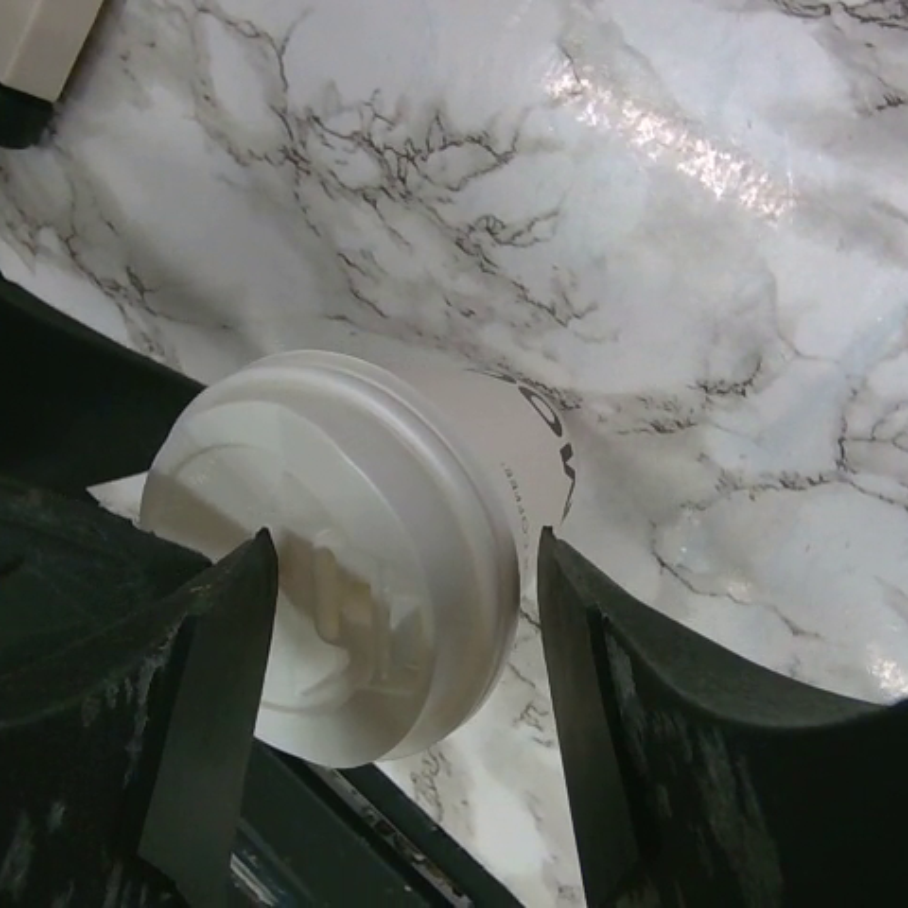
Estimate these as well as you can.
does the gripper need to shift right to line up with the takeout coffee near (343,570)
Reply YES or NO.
NO.

